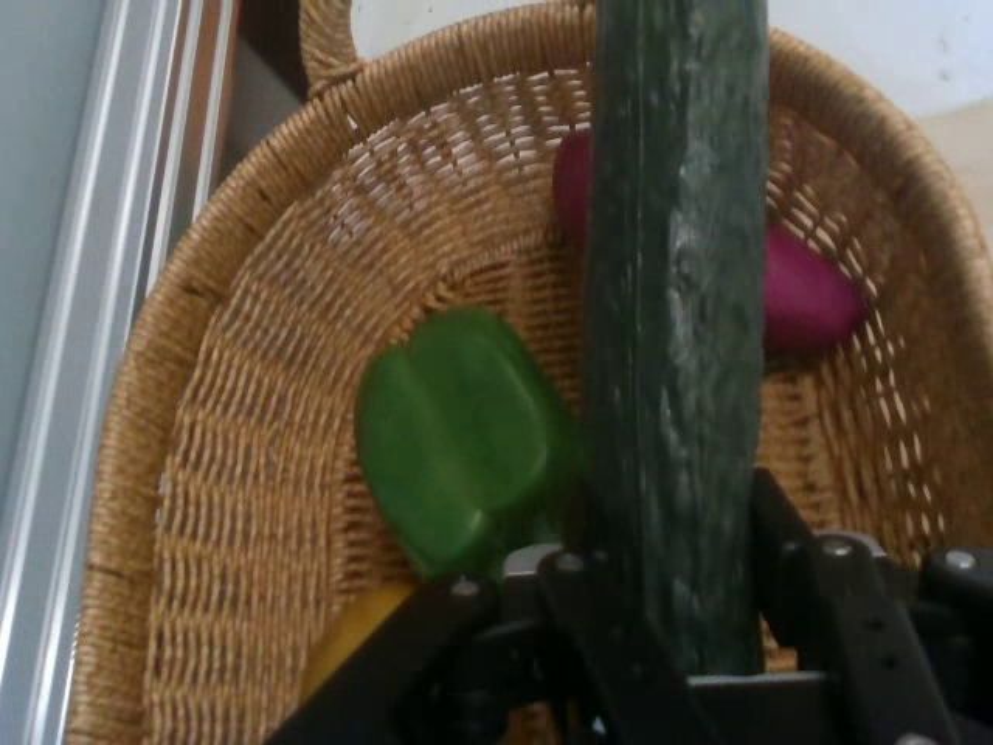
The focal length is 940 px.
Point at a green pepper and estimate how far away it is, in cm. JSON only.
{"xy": [458, 438], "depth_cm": 26.4}
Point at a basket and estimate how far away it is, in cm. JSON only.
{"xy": [233, 511], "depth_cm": 32.5}
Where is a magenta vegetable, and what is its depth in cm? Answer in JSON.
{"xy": [809, 292], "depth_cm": 27.4}
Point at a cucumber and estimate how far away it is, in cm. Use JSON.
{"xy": [677, 311], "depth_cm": 15.9}
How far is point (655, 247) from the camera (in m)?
0.16
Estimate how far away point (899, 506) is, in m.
0.26
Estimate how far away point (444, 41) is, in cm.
31.9
